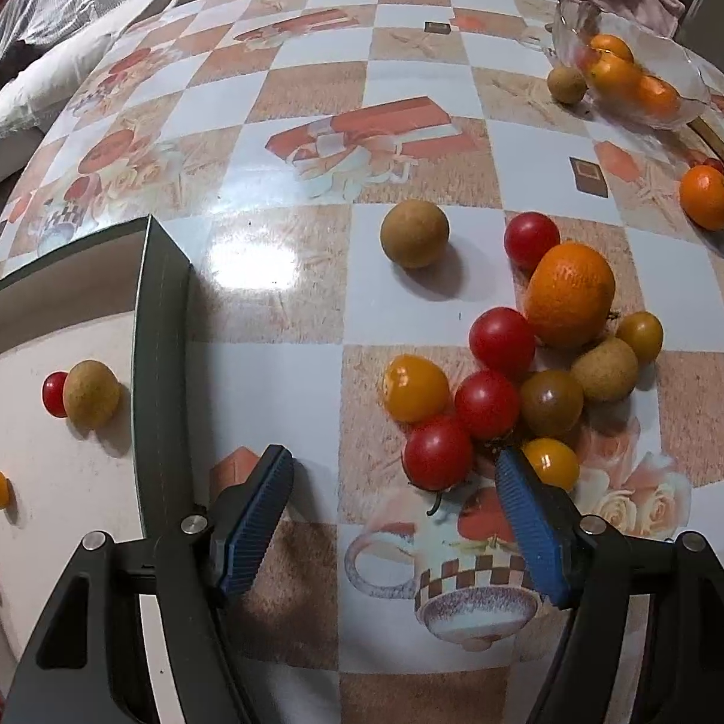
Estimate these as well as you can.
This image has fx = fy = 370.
Input: Estimate how far from the lens the dark box at pixel (163, 329) is.
Output: approximately 11 centimeters
Input: What gripper opening do I need for the red cherry tomato at pixel (438, 453)?
Output: approximately 2 centimeters
Input: Let me know the depth of the yellow tomato at pixel (550, 462).
Output: approximately 11 centimeters
Input: Distance of the single longan at pixel (414, 233) from the lens?
Output: approximately 12 centimeters
Input: what depth is the orange at pixel (570, 294) at
Output: approximately 11 centimeters
